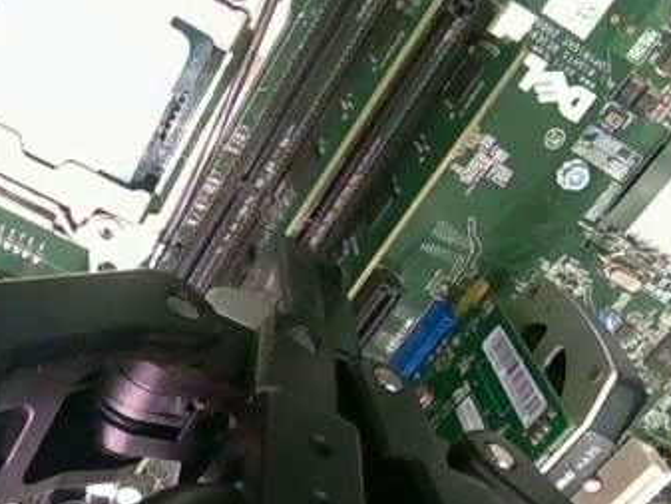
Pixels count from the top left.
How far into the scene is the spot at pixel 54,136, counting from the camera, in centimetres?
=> 18.7 centimetres
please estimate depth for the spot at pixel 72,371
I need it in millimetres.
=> 95 millimetres
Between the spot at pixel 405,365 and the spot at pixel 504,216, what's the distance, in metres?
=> 0.048 metres
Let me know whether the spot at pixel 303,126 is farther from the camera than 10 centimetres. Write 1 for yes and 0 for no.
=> 1
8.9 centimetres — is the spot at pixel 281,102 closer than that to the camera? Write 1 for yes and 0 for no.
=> 0
